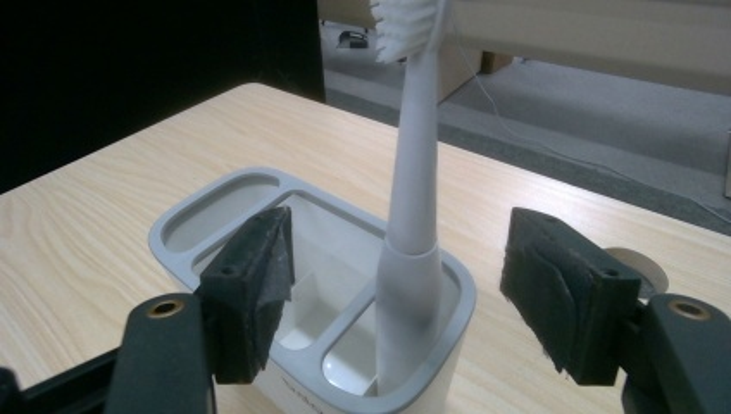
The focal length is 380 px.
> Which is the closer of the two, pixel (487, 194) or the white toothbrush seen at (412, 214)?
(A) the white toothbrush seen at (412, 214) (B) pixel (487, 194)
A
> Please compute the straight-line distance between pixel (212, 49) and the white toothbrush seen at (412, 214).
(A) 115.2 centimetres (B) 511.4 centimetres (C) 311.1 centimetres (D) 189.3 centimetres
A
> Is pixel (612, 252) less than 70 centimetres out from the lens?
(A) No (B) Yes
B
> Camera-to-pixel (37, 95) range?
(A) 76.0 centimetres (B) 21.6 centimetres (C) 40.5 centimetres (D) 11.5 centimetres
A
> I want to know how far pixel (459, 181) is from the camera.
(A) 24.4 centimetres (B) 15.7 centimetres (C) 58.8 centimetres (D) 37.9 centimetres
D
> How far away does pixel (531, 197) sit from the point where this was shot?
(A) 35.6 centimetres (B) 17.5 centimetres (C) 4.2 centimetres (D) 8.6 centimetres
A
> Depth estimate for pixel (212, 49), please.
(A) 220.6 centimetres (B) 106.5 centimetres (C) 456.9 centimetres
B
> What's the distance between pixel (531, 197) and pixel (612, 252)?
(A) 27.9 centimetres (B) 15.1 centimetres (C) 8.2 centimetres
C
